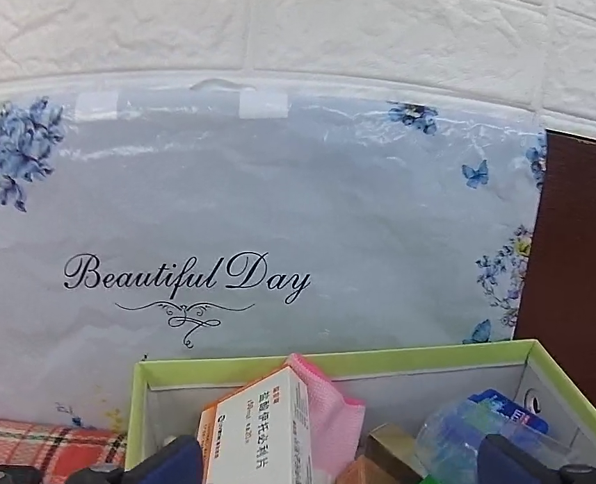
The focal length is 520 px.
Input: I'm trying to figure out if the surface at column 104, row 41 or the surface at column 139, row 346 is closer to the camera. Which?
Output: the surface at column 104, row 41
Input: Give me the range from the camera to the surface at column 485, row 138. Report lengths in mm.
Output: 314 mm
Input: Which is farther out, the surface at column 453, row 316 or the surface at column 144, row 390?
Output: the surface at column 453, row 316
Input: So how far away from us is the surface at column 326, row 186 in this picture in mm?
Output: 323 mm
